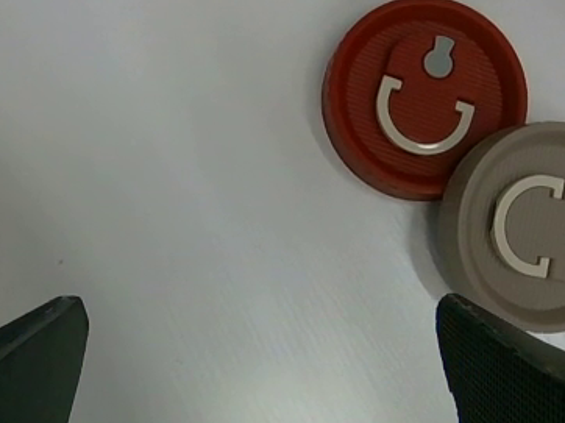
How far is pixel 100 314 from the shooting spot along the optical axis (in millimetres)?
329

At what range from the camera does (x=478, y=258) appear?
0.331 meters

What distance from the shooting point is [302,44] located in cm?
36.2

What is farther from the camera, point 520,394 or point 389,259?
point 389,259

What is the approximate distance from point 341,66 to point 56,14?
6.54 inches

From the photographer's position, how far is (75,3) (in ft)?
1.149

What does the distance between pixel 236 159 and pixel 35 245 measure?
122 millimetres

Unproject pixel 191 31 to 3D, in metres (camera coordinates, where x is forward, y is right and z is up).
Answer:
(0.356, -0.054, 0.104)

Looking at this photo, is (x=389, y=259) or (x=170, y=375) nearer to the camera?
(x=170, y=375)

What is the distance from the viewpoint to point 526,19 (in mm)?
381

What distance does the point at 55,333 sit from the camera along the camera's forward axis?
0.126 meters

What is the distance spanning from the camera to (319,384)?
338mm

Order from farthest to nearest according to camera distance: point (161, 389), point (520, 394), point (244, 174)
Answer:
1. point (244, 174)
2. point (161, 389)
3. point (520, 394)

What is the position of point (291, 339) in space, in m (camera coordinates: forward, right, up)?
(0.339, 0.004, -0.072)

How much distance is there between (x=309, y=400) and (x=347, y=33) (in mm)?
206

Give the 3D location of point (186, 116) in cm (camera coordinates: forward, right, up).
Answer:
(34.9, -5.5, 5.4)

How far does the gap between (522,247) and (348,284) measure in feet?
0.311

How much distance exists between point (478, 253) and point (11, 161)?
0.261 m

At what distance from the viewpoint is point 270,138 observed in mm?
353

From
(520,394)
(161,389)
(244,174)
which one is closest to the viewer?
(520,394)

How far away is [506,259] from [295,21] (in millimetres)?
181

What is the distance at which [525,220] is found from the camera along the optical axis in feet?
1.093

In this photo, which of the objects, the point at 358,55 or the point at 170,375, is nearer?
the point at 170,375
